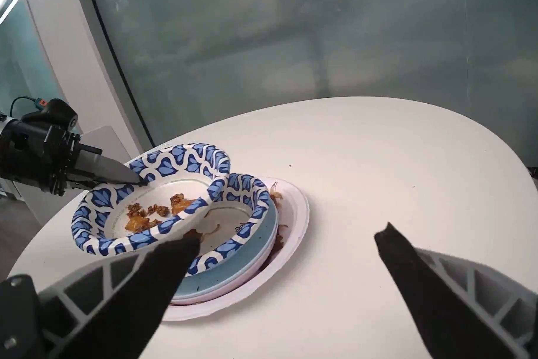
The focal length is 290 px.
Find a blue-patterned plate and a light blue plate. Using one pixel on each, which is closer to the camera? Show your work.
Blue-patterned plate: pixel (194, 169), depth ≈ 37.1 cm
Light blue plate: pixel (229, 269), depth ≈ 27.0 cm
Comparison: 27.0 < 37.1
Closer to the camera: light blue plate
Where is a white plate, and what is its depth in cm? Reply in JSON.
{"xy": [294, 206], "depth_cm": 37.4}
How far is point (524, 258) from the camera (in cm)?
23.3
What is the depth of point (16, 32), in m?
1.546
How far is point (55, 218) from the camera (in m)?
0.580
